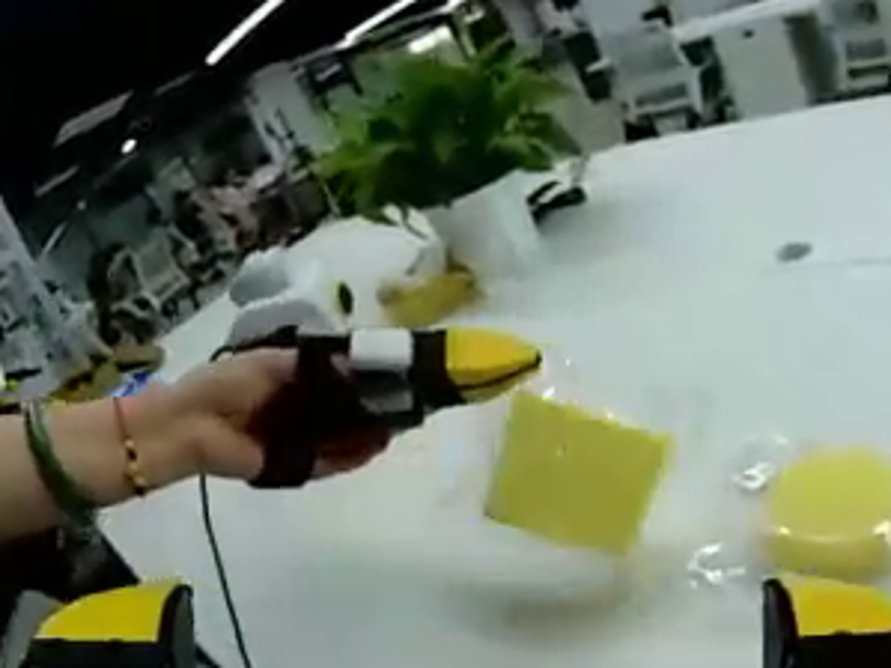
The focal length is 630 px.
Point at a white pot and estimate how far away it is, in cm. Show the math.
Location: (487, 228)
Edge pixels: (452, 252), (528, 218)
Size in pixels = √((528 - 452)² + (252 - 218)²) = 83 px
Physical size ≈ 11.9 cm
Depth = focal length × physical size / size in pixels = 630 × 11.9 / 83 = 90.3 cm
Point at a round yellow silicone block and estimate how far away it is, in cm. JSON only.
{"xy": [838, 496], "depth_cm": 27.9}
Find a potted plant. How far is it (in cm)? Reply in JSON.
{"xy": [442, 147], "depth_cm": 77.3}
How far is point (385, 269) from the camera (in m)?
1.230
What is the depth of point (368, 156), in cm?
85.4
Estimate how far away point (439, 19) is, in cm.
518.3
